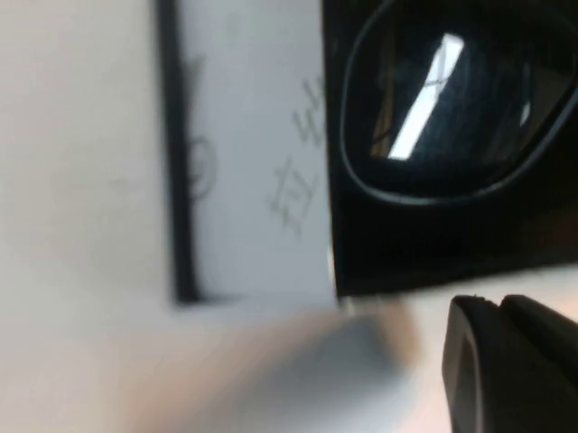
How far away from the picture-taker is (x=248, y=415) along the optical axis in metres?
0.127

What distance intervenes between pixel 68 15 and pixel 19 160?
0.105ft

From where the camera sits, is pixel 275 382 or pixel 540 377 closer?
pixel 540 377

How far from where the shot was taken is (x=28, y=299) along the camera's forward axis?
0.347ft

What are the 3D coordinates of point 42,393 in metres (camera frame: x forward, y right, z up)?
(0.103, -0.045, -0.032)

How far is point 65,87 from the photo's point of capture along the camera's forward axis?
0.366 ft

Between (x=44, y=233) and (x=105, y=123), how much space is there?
0.085ft

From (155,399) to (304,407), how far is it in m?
0.040

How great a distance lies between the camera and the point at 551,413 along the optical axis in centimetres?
7.1

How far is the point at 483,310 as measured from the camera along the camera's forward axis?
10.3 cm

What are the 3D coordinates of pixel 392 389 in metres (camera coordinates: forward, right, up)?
(0.154, 0.030, -0.047)

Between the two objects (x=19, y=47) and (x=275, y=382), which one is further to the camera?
(x=275, y=382)

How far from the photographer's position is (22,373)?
0.101 metres

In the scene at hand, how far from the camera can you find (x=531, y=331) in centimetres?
9.5

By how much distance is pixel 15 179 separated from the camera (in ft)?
0.346
